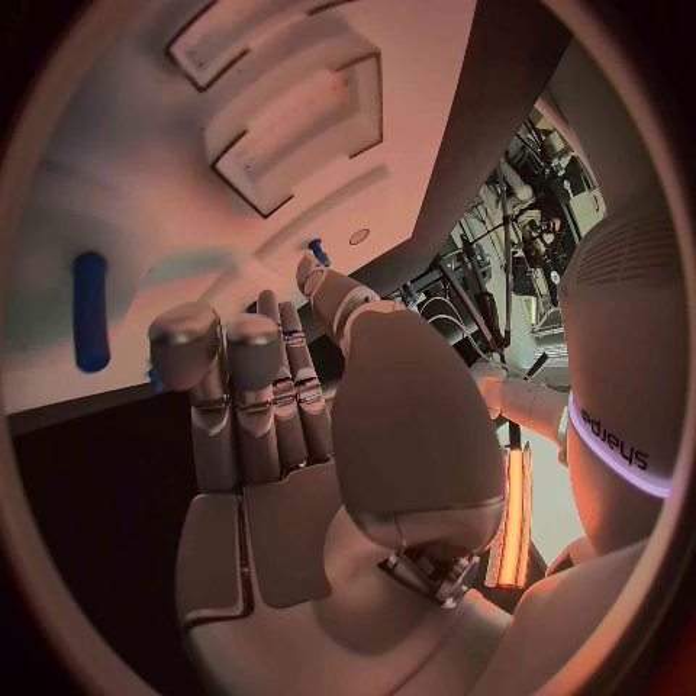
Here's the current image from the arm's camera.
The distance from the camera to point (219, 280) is 5.2 inches.
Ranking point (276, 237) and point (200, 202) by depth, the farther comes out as point (276, 237).
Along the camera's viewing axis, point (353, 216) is 5.9 inches out.
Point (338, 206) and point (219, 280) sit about 4.0 inches from each other.
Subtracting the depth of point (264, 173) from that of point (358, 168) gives 1.7 inches.
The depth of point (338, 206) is 5.0 inches.
